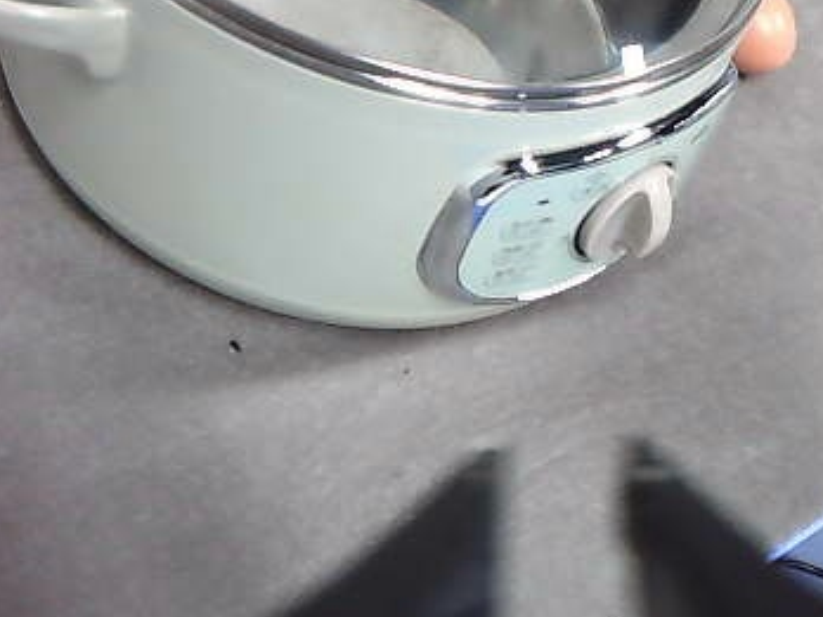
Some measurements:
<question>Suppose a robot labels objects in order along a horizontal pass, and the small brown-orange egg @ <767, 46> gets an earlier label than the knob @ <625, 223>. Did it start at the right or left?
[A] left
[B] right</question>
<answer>B</answer>
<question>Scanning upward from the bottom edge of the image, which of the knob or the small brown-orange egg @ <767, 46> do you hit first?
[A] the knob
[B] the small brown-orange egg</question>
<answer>A</answer>
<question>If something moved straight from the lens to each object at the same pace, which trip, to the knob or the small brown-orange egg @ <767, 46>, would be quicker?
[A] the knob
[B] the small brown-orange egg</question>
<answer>A</answer>
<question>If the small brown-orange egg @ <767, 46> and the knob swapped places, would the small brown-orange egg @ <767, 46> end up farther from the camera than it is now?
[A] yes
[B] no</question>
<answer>B</answer>
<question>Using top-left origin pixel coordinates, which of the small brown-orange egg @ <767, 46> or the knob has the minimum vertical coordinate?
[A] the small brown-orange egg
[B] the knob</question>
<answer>A</answer>
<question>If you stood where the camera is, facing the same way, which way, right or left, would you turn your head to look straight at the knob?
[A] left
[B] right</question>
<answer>B</answer>
